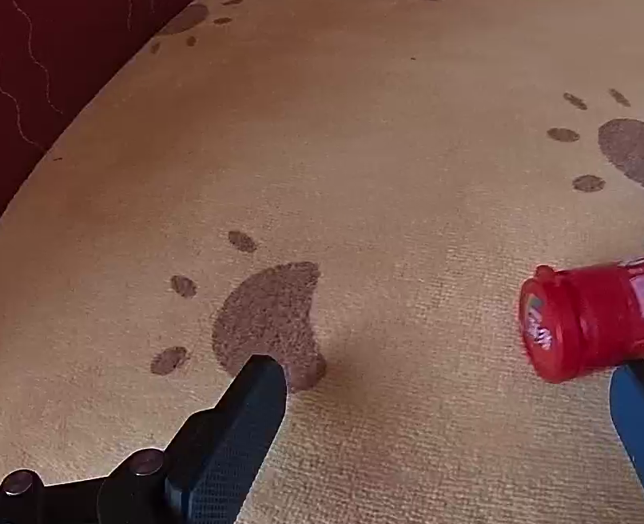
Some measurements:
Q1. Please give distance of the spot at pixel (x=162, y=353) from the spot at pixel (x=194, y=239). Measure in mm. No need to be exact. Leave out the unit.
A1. 43

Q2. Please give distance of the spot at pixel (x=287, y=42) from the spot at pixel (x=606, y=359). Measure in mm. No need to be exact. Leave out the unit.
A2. 215

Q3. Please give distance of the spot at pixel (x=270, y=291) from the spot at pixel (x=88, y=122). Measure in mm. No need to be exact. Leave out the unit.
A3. 154

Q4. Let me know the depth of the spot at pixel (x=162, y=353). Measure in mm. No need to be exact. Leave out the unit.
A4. 148

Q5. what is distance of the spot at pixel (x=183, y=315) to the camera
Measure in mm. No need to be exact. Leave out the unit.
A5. 155

